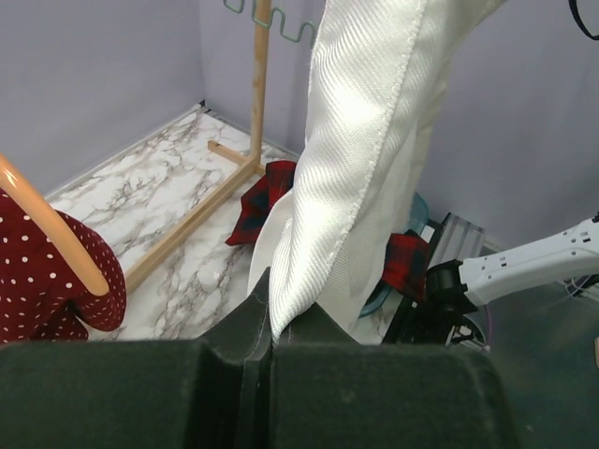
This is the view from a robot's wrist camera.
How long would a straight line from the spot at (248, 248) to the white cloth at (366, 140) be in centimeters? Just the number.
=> 65.9
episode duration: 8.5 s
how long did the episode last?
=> the episode lasted 8.5 seconds.
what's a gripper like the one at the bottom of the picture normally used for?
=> it's used for grabbing and holding things so a robot can move them.
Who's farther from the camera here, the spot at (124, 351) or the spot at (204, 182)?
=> spot at (204, 182)
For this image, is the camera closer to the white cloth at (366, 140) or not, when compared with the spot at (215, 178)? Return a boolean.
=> True
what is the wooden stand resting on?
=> it's resting on a white surface with a grey marble pattern.
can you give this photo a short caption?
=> a robot gripper holds up a white cloth near a wooden rack on a marble-patterned table.
